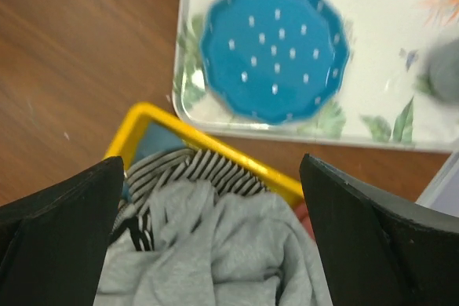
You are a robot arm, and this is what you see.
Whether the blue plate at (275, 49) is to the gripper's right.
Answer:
yep
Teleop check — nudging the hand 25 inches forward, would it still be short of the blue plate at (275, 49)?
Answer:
nope
